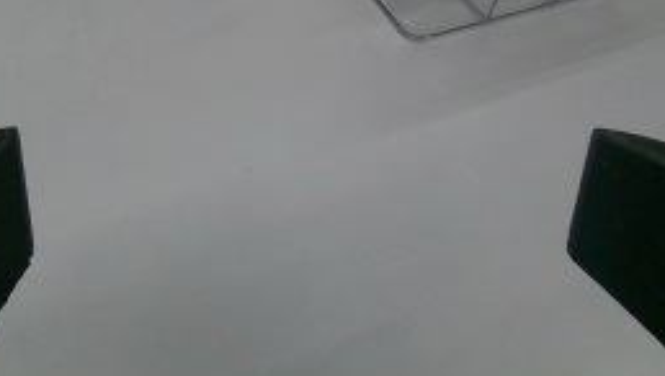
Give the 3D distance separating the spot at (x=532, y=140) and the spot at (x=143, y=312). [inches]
6 in
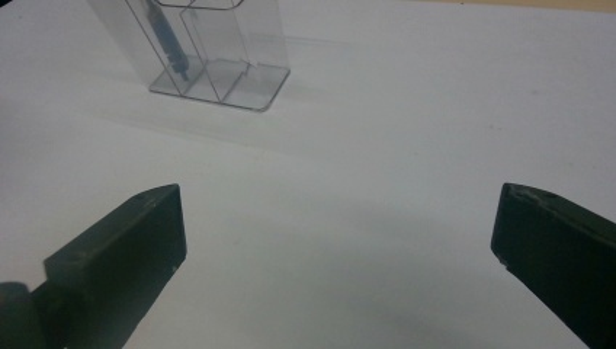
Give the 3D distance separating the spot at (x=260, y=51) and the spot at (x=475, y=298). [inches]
8 in
